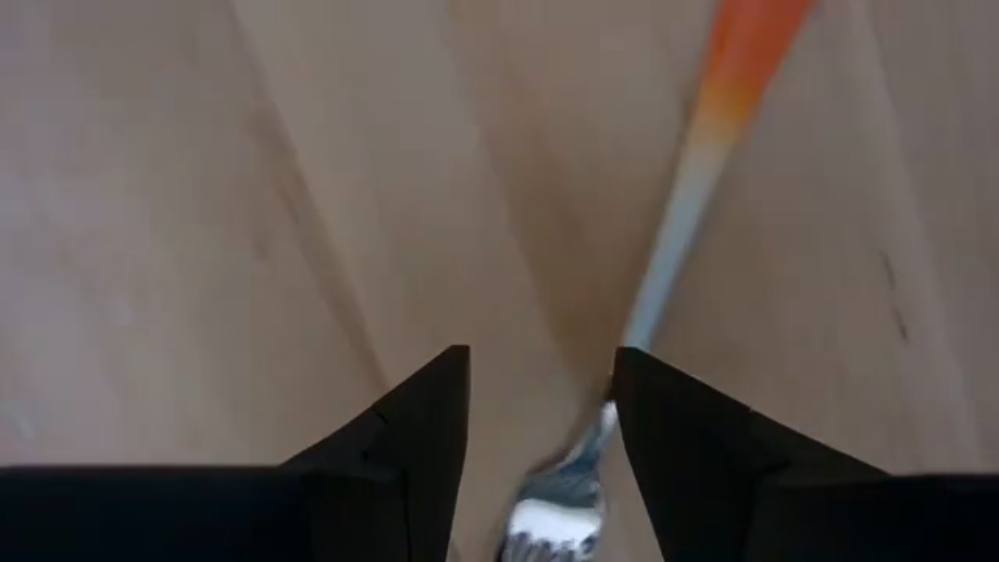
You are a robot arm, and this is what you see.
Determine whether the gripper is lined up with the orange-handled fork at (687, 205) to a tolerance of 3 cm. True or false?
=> false
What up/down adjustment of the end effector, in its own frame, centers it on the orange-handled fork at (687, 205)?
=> up: 3.1 cm
